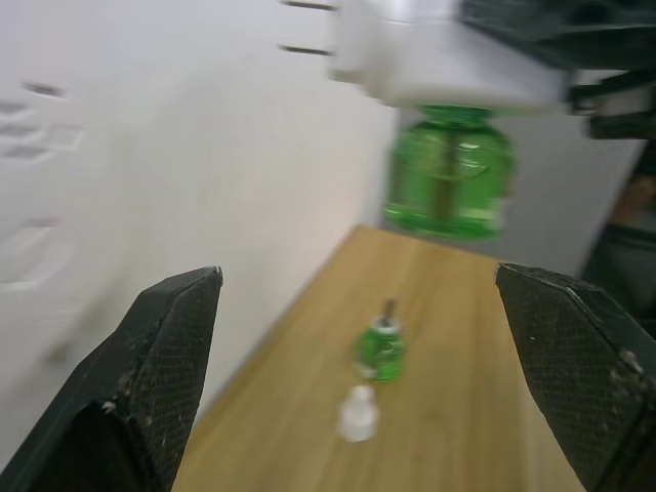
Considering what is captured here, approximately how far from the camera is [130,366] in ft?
0.20

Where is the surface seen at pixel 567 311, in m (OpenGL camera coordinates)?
(0.044, -0.012, -0.073)

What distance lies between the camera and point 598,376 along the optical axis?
2.55 inches

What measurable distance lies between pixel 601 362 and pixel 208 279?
3.06 inches

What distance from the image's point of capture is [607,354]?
63mm

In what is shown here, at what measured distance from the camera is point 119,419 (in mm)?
57

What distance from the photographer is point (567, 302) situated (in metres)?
0.07

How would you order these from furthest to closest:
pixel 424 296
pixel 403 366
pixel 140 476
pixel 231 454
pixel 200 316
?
pixel 424 296, pixel 403 366, pixel 231 454, pixel 200 316, pixel 140 476

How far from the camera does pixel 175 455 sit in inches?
2.75

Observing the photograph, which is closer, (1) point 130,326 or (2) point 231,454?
(1) point 130,326

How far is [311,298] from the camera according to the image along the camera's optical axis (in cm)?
44.1

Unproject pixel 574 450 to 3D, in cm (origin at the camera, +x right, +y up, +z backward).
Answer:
(4.4, -3.6, -7.0)

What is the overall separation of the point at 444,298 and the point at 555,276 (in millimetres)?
390

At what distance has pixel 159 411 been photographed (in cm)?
6.5

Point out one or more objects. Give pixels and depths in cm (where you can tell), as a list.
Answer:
- green bottle [451, 179]
- loose white cap [358, 415]: 29.5 cm
- liquid bottle [379, 347]: 33.5 cm

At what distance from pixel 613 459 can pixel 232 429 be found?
0.28 m

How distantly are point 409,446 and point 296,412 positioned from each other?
0.09 meters

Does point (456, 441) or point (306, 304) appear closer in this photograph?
point (456, 441)
